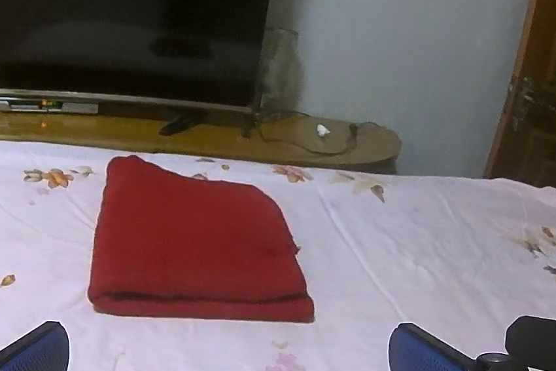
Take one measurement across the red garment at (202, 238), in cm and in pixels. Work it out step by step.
Actual size ≈ 20.9 cm
Edge pixels: (94, 235), (293, 242)
Size in the image = sqrt((293 - 94)^2 + (242 - 235)^2) = 199 px
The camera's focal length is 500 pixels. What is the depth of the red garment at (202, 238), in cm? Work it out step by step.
Depth = focal length * actual size / size in the image = 500 * 20.9 / 199 = 52.5 cm
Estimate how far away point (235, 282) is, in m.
0.468
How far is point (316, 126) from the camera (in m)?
1.401
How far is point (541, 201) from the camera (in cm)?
89.9
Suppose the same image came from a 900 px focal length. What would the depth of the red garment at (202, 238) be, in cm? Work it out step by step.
Depth = focal length * actual size / size in the image = 900 * 20.9 / 199 = 94.5 cm
